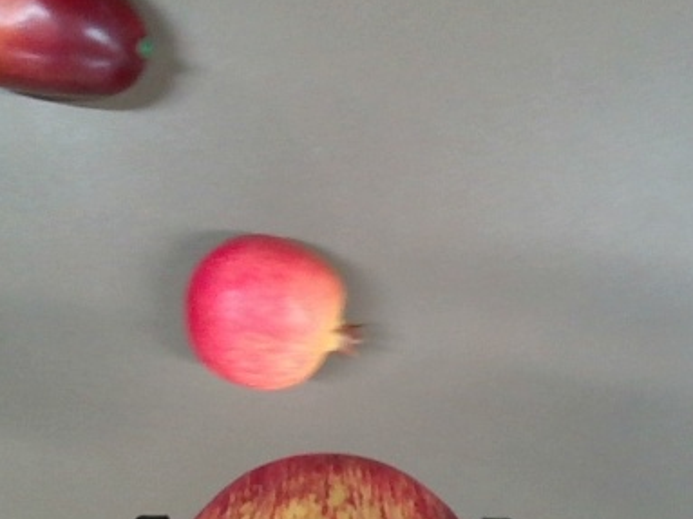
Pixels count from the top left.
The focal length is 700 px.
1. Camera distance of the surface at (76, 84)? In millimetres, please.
341 millimetres.
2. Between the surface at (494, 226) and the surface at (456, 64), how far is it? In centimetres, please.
9.0 centimetres.
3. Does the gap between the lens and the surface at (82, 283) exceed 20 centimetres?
Yep.
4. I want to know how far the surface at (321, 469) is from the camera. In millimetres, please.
139 millimetres.
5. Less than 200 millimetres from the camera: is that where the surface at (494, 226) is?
Nope.
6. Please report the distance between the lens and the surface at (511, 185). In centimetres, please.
38.7 centimetres.
